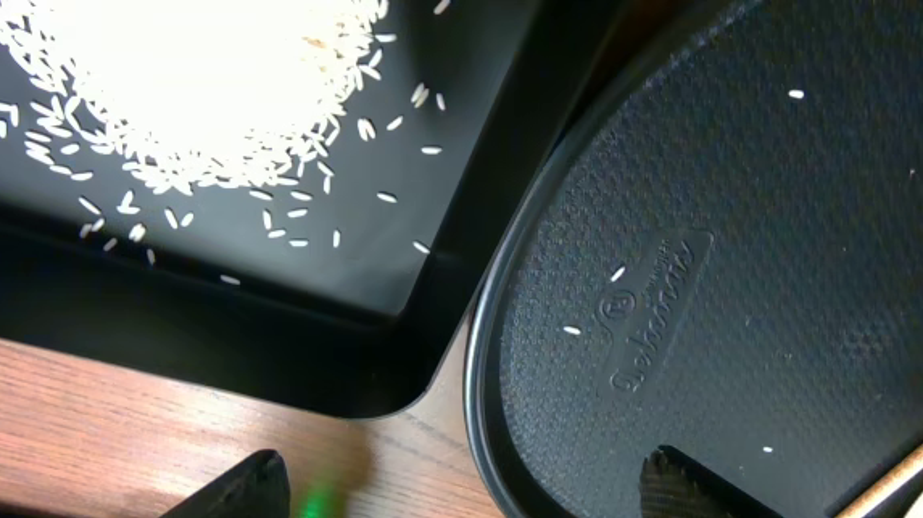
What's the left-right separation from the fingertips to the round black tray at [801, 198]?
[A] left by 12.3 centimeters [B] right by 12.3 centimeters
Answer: B
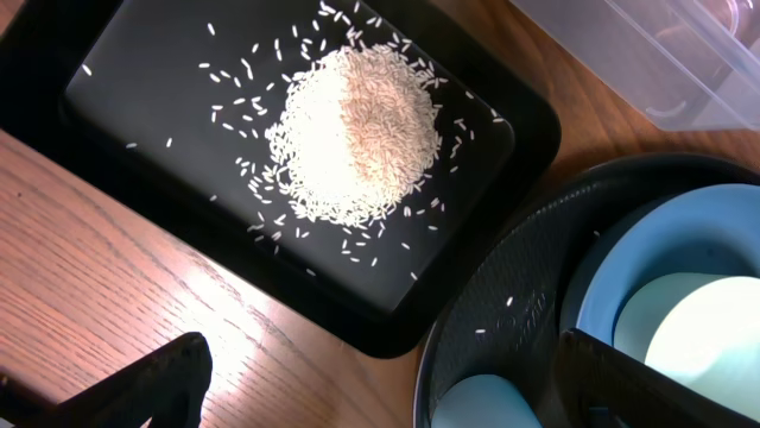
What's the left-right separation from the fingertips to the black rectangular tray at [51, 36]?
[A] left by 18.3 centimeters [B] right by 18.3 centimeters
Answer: A
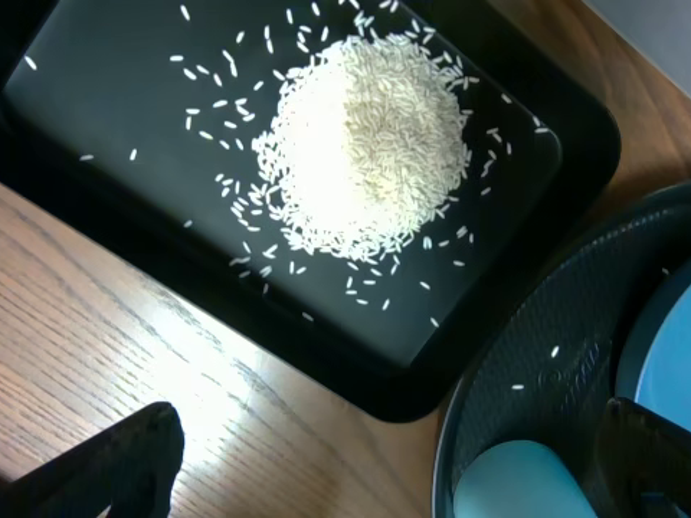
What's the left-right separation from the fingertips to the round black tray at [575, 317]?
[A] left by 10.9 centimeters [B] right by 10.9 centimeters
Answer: B
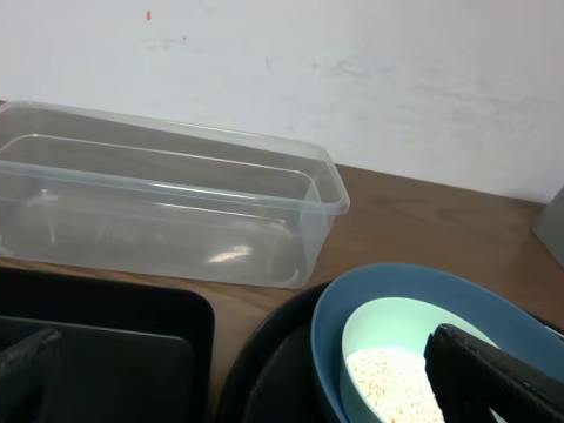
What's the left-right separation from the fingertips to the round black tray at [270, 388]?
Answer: right by 1.6 centimeters
